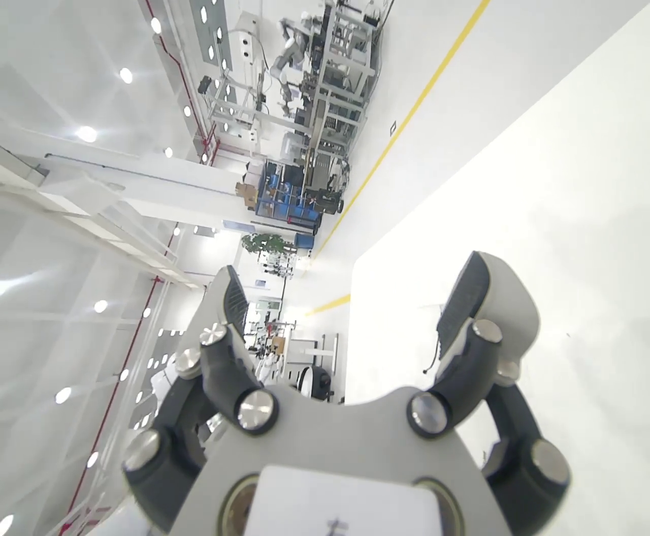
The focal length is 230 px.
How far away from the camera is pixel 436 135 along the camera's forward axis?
66.08 inches

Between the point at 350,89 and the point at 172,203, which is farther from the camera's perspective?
the point at 172,203

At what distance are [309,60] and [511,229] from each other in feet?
13.759

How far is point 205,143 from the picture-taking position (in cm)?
589.9

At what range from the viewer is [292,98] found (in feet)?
11.543

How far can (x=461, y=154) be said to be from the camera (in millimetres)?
1384

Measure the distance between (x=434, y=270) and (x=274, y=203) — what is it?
17.184 ft

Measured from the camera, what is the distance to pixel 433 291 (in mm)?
378

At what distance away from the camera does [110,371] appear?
4.925 m

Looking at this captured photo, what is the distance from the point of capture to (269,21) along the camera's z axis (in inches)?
172.80

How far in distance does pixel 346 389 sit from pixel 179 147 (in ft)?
23.563

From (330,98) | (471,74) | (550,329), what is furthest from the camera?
(330,98)

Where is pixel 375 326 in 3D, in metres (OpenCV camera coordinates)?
(0.076, 0.186, 0.552)

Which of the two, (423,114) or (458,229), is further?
(423,114)

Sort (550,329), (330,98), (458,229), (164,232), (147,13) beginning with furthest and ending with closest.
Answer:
1. (164,232)
2. (147,13)
3. (330,98)
4. (458,229)
5. (550,329)

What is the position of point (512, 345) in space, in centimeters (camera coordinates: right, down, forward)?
(5.7, 3.2, 7.6)

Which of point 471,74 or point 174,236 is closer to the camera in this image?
point 471,74

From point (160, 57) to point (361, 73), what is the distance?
448.2 centimetres

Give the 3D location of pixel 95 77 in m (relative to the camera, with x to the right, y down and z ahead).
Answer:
(-4.054, -2.815, 3.656)

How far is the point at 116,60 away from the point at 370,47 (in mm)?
4322

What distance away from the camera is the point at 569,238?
21.2 cm

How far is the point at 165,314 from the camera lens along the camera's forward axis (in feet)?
19.684

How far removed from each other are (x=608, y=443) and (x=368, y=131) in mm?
3638
